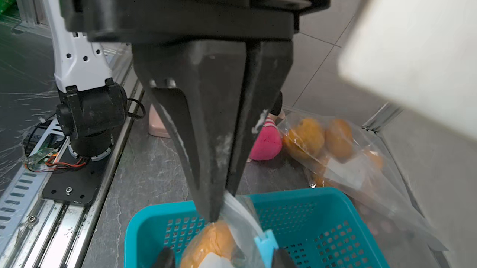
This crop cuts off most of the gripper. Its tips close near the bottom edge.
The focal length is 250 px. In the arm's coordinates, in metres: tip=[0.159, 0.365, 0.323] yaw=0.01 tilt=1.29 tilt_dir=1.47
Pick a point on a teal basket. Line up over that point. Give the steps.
Teal basket: at (315, 223)
Going straight down, the gripper lands at: (229, 259)
Offset right in the image: about 0.257 m
Offset up in the image: about 0.162 m
Image right, in the arm's axes = (cos(yaw), sin(yaw)) = (cos(0.01), sin(0.01)) = (1.000, 0.010)
Image up, in the arm's axes = (-sin(yaw), cos(yaw)) = (-0.010, 1.000)
Move = offset right * image right + offset up * image up = 0.257 * (1.000, 0.010) + 0.162 * (-0.010, 1.000) = (0.255, 0.165) m
New position = tip + move = (0.159, 0.365) + (0.255, 0.165) = (0.414, 0.530) m
Distance to move = sqrt(0.255^2 + 0.165^2) = 0.304 m
Already lined up (within 0.02 m)? 0.304 >= 0.02, so no
